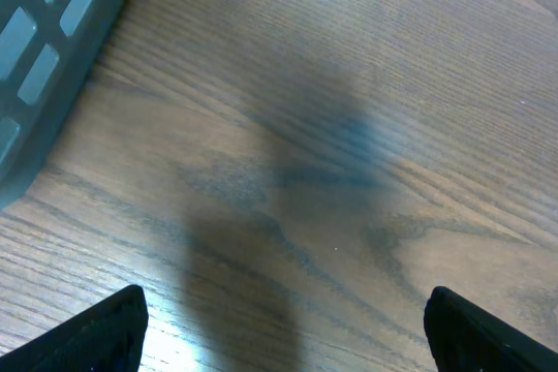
Q1. What horizontal-and-vertical displacement aligns the gripper with the grey plastic basket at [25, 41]? Use a full sentence.
A1. Aiming the tool tip at the grey plastic basket without moving forward requires 4 inches left and 3 inches up.

Q2. How far does the arm still need to advance before the fingertips are even with the grey plastic basket? Use a full sentence.
A2. In the pointing direction, the distance still to close between the jaws and the grey plastic basket is 3 inches.

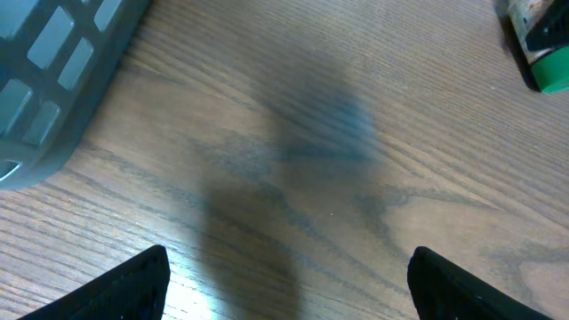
Q3. What horizontal-and-vertical displacement aligns the gripper with the grey plastic basket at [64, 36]? Use a full sentence.
A3. Aiming the tool tip at the grey plastic basket without moving forward requires 4 inches left and 3 inches up.

Q4. How far does the arm still need to advance before the fingertips are even with the grey plastic basket? Use a full sentence.
A4. In the pointing direction, the distance still to close between the jaws and the grey plastic basket is 3 inches.

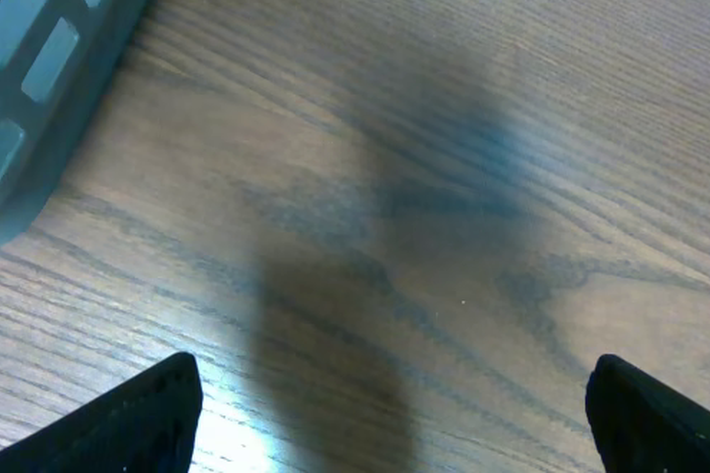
Q5. What horizontal-and-vertical displacement aligns the gripper with the grey plastic basket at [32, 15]? Use a full sentence.
A5. Aiming the tool tip at the grey plastic basket without moving forward requires 4 inches left and 3 inches up.

Q6. How far does the arm still need to advance before the fingertips are even with the grey plastic basket? Use a full sentence.
A6. In the pointing direction, the distance still to close between the jaws and the grey plastic basket is 3 inches.

